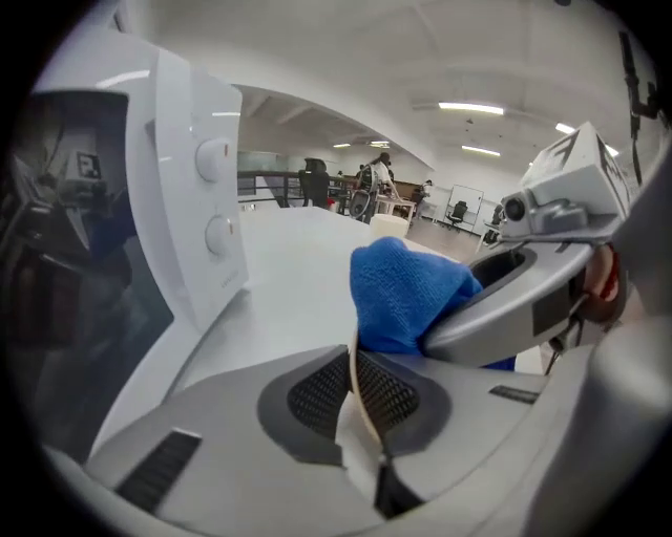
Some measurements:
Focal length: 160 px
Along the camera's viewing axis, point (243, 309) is 18.0 cm out.
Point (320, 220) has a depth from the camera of 59.7 cm.
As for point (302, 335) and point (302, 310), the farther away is point (302, 310).
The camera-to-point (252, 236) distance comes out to 39.3 cm.
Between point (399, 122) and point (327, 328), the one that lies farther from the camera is point (399, 122).
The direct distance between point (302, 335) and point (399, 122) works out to 444.5 cm.
